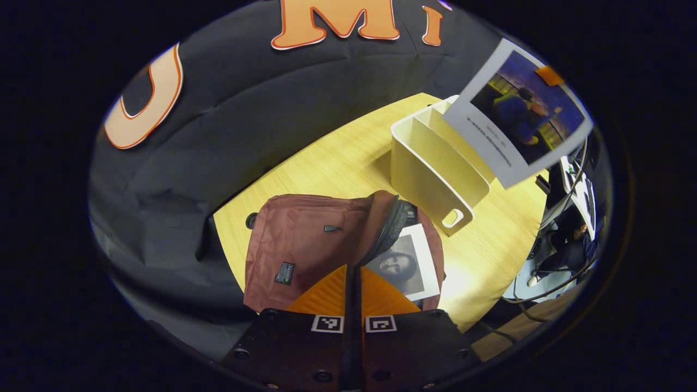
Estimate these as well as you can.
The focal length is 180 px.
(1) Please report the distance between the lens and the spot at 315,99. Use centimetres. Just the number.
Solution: 35.7
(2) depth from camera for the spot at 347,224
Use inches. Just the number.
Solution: 11.9
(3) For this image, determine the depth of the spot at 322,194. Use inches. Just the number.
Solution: 17.1
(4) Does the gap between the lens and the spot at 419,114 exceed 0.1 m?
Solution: Yes
